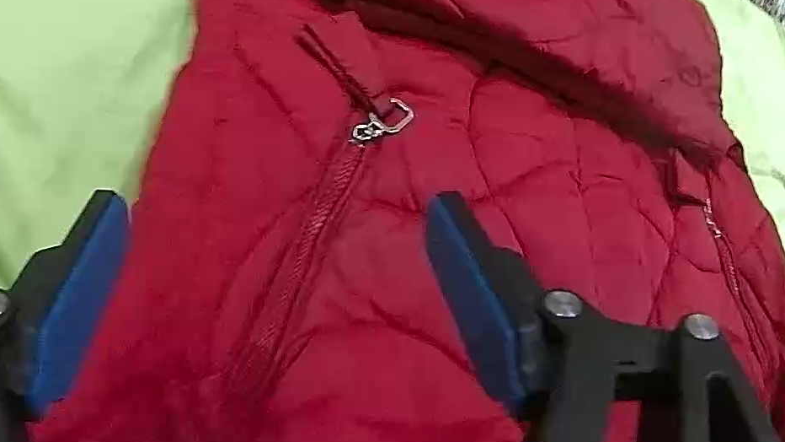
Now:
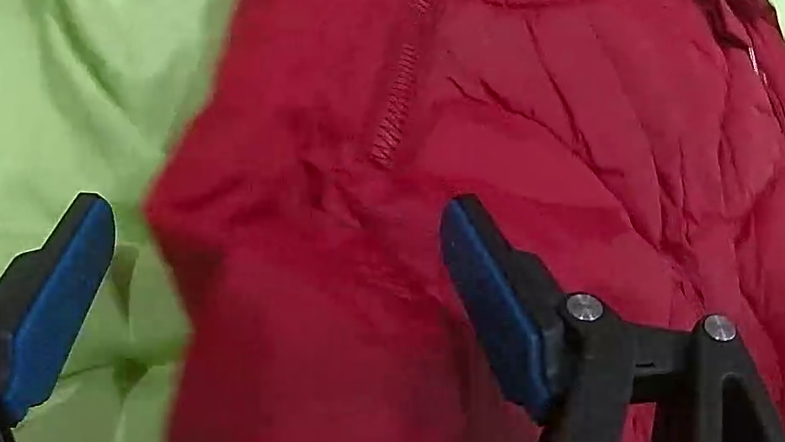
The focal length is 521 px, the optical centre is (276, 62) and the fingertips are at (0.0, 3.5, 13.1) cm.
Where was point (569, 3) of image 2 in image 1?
[493, 194]
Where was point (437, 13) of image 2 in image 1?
[335, 226]
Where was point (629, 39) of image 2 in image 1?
[561, 220]
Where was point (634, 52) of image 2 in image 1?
[564, 234]
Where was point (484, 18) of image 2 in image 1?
[387, 226]
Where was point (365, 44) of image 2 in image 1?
[251, 267]
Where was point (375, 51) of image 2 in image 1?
[258, 277]
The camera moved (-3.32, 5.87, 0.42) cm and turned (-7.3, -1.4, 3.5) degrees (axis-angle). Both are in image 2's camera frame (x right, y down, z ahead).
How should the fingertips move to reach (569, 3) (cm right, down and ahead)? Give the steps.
Same point in image 1: (493, 194)
Lens distortion: too large to triangulate
Estimated depth ≈ 23.0 cm
Right of the camera ≈ 14.7 cm
Down from the camera ≈ -2.9 cm
From the fingertips = (right, down, depth) − fingertips = (14.7, -2.9, 23.0) − (0.0, 3.5, 13.1) = (14.7, -6.4, 9.9) cm
Between the fingers? no
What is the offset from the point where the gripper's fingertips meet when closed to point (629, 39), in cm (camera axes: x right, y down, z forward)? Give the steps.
Same point in image 1: (561, 220)
Lens distortion: too large to triangulate
Estimated depth ≈ 23.3 cm
Right of the camera ≈ 19.0 cm
Down from the camera ≈ -1.2 cm
From the fingertips = (right, down, depth) − fingertips = (19.0, -1.2, 23.3) − (0.0, 3.5, 13.1) = (19.0, -4.7, 10.2) cm
Between the fingers? no
